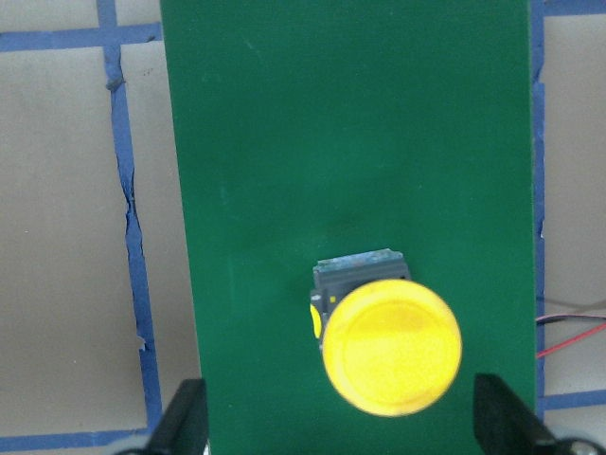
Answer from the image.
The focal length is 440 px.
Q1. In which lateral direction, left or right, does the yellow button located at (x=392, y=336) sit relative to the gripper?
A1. I'm going with right.

